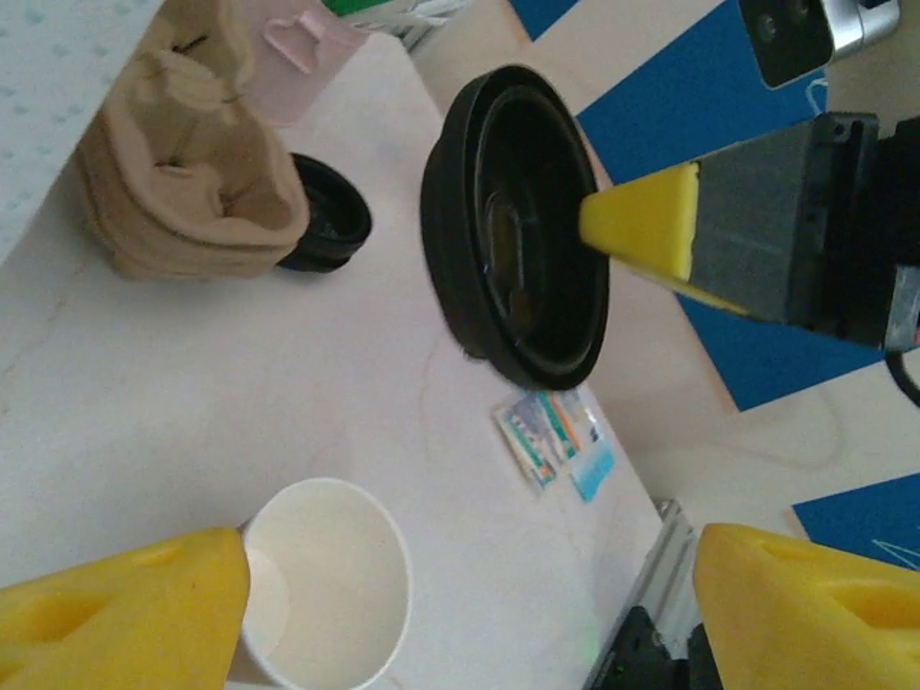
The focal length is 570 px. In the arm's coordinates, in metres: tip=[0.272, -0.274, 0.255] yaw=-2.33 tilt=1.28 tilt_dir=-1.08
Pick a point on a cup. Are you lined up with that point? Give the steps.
Cup: pixel (331, 571)
Spot straight below the gripper: below the picture
Offset right in the picture ≈ 0.096 m
Offset up in the picture ≈ 0.065 m
Picture right, in the arm's axes = (cos(yaw), sin(yaw)) = (cos(-2.33), sin(-2.33)) = (-0.688, -0.725)
Picture up, in the arm's axes = (-sin(yaw), cos(yaw)) = (0.725, -0.688)
Move = offset right × picture right + offset up × picture up = 0.096 × (-0.688, -0.725) + 0.065 × (0.725, -0.688) = (-0.019, -0.114) m
Goal = tip + move = (0.272, -0.274) + (-0.019, -0.114) = (0.253, -0.388) m
Length of the move = √((-0.019)² + (-0.114)²) = 0.116 m
Lined up (within 0.02 m)? 0.116 ≥ 0.02, so no
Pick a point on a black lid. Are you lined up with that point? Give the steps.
Black lid: pixel (522, 288)
Spot straight below the gripper: below the picture
Offset right in the picture ≈ 0.034 m
Offset up in the picture ≈ 0.094 m
Picture right, in the arm's axes = (cos(yaw), sin(yaw)) = (cos(-2.33), sin(-2.33)) = (-0.688, -0.725)
Picture up, in the arm's axes = (-sin(yaw), cos(yaw)) = (0.725, -0.688)
Move = offset right × picture right + offset up × picture up = 0.034 × (-0.688, -0.725) + 0.094 × (0.725, -0.688) = (0.045, -0.089) m
Goal = tip + move = (0.272, -0.274) + (0.045, -0.089) = (0.317, -0.363) m
Length of the move = √(0.045² + (-0.089)²) = 0.100 m
Lined up (within 0.02 m)? 0.100 ≥ 0.02, so no
